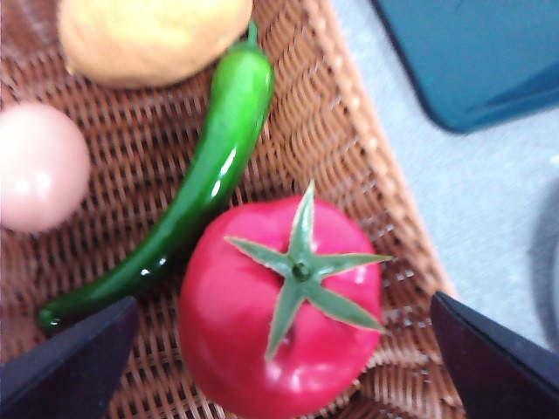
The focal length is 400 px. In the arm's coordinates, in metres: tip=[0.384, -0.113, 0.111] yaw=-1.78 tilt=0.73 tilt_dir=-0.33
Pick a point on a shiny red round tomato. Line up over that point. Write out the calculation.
Shiny red round tomato: pixel (281, 306)
Spot straight below the gripper: (288, 306)
Offset right in the picture ≈ -0.002 m
Offset up in the picture ≈ 0.001 m
Picture right, in the arm's axes = (cos(yaw), sin(yaw)) = (cos(-1.78), sin(-1.78)) = (-0.208, -0.978)
Picture up, in the arm's axes = (-sin(yaw), cos(yaw)) = (0.978, -0.208)
Move = offset right × picture right + offset up × picture up = -0.002 × (-0.208, -0.978) + 0.001 × (0.978, -0.208) = (0.001, 0.002) m
Goal = tip + move = (0.384, -0.113) + (0.001, 0.002) = (0.385, -0.111) m
Distance to move = √(0.001² + 0.002²) = 0.002 m
Lined up to begin with (within 0.02 m)? 0.002 < 0.02, so yes
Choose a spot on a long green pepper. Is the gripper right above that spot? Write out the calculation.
Long green pepper: pixel (189, 201)
Spot straight below the gripper: (288, 306)
Offset right in the picture ≈ -0.040 m
Offset up in the picture ≈ 0.052 m
Picture right, in the arm's axes = (cos(yaw), sin(yaw)) = (cos(-1.78), sin(-1.78)) = (-0.208, -0.978)
Picture up, in the arm's axes = (-sin(yaw), cos(yaw)) = (0.978, -0.208)
Move = offset right × picture right + offset up × picture up = -0.040 × (-0.208, -0.978) + 0.052 × (0.978, -0.208) = (0.059, 0.028) m
Goal = tip + move = (0.384, -0.113) + (0.059, 0.028) = (0.443, -0.085) m
Distance to move = √(0.059² + 0.028²) = 0.065 m
Lined up (within 0.02 m)? 0.065 ≥ 0.02, so no
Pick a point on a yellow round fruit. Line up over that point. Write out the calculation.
Yellow round fruit: pixel (148, 36)
Spot straight below the gripper: (288, 306)
Offset right in the picture ≈ -0.058 m
Offset up in the picture ≈ 0.115 m
Picture right, in the arm's axes = (cos(yaw), sin(yaw)) = (cos(-1.78), sin(-1.78)) = (-0.208, -0.978)
Picture up, in the arm's axes = (-sin(yaw), cos(yaw)) = (0.978, -0.208)
Move = offset right × picture right + offset up × picture up = -0.058 × (-0.208, -0.978) + 0.115 × (0.978, -0.208) = (0.125, 0.033) m
Goal = tip + move = (0.384, -0.113) + (0.125, 0.033) = (0.509, -0.080) m
Distance to move = √(0.125² + 0.033²) = 0.129 m
Lined up to begin with (within 0.02 m)? 0.129 ≥ 0.02, so no
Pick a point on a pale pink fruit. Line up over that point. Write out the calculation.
Pale pink fruit: pixel (40, 166)
Spot straight below the gripper: (288, 306)
Offset right in the picture ≈ -0.099 m
Offset up in the picture ≈ 0.061 m
Picture right, in the arm's axes = (cos(yaw), sin(yaw)) = (cos(-1.78), sin(-1.78)) = (-0.208, -0.978)
Picture up, in the arm's axes = (-sin(yaw), cos(yaw)) = (0.978, -0.208)
Move = offset right × picture right + offset up × picture up = -0.099 × (-0.208, -0.978) + 0.061 × (0.978, -0.208) = (0.080, 0.084) m
Goal = tip + move = (0.384, -0.113) + (0.080, 0.084) = (0.464, -0.029) m
Distance to move = √(0.080² + 0.084²) = 0.116 m
Lined up to begin with (within 0.02 m)? 0.116 ≥ 0.02, so no
